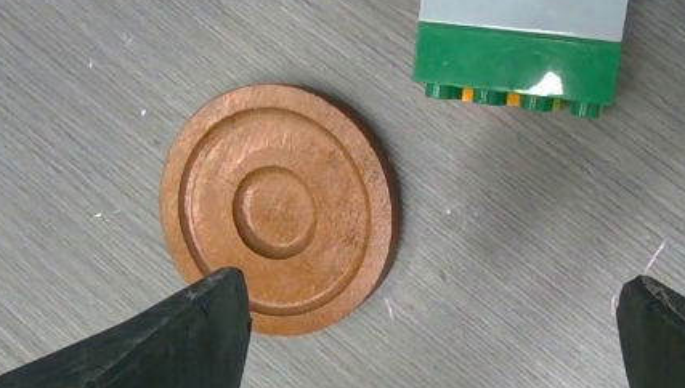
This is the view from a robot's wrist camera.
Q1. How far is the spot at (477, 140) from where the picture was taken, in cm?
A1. 28.1 cm

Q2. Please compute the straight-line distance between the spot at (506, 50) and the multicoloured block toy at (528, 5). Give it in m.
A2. 0.015 m

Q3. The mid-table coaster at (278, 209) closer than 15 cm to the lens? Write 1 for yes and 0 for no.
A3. 0

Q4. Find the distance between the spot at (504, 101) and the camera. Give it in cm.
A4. 22.3 cm

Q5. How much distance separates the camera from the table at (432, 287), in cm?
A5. 29.5 cm

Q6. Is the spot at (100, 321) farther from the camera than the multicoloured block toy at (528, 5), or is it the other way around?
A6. the spot at (100, 321)

